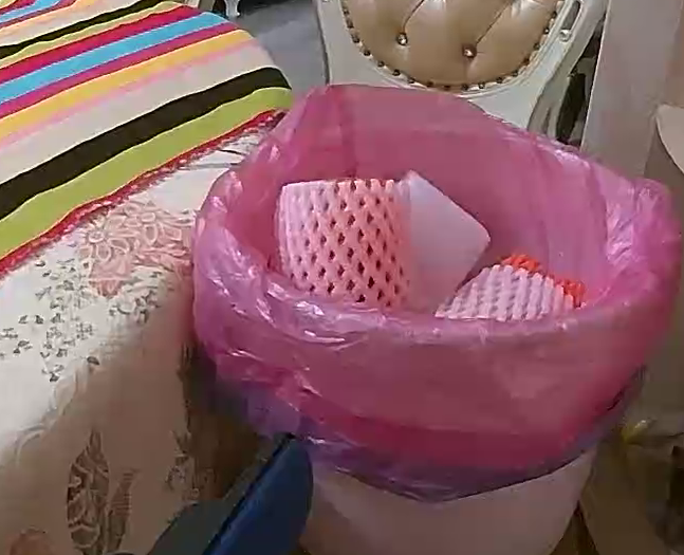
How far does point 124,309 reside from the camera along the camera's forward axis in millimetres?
281

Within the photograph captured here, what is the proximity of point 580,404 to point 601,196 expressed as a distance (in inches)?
5.84

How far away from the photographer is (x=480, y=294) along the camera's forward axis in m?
0.323

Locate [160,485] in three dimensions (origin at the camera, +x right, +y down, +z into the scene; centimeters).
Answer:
(-9.0, 9.4, 28.9)

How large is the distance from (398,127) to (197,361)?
0.194m

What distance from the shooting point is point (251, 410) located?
0.982 ft

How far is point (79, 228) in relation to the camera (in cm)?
33.8

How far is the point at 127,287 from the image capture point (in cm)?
29.5

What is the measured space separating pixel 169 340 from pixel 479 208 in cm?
22.7

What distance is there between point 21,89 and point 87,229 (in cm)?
31.4

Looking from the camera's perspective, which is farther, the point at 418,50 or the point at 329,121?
the point at 418,50

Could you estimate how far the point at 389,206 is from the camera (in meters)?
0.319

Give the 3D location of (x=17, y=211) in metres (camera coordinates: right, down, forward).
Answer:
(-0.199, -0.036, 0.356)

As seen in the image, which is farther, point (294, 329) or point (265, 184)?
point (265, 184)

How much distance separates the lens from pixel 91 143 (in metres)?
0.435

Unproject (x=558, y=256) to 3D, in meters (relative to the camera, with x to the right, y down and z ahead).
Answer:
(0.130, -0.013, 0.377)

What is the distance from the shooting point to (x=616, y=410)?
0.271m

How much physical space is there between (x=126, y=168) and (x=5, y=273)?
12.0 cm

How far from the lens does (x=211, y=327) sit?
28.8 centimetres

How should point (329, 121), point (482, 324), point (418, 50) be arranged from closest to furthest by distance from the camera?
point (482, 324) → point (329, 121) → point (418, 50)

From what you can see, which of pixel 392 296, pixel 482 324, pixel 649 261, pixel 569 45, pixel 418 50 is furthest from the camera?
pixel 418 50

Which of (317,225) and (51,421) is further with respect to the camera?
(317,225)

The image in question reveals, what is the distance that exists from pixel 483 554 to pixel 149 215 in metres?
0.255
